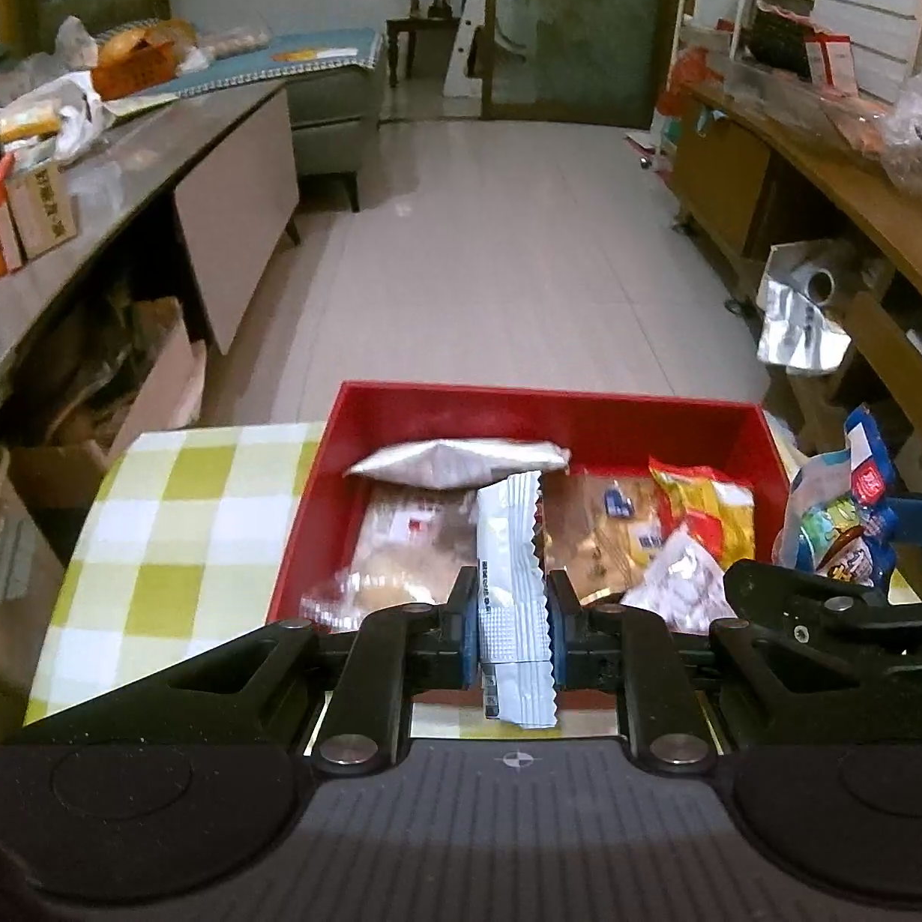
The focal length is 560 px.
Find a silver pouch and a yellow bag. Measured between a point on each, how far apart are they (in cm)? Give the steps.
Silver pouch: at (456, 464), depth ≈ 34.0 cm
Yellow bag: at (709, 507), depth ≈ 32.5 cm
Gap across the image ≈ 15.5 cm
Depth gap = 34.0 - 32.5 = 1.5 cm
Distance = √(gap across the image² + depth gap²) = √(15.5² + 1.5²) = 15.6 cm
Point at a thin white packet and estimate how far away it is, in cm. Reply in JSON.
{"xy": [510, 585], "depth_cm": 12.1}
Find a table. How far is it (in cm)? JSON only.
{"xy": [167, 516], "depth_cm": 35.5}
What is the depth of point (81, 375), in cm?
50.9
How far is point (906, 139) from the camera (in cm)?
57.8
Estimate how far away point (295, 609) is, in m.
0.266
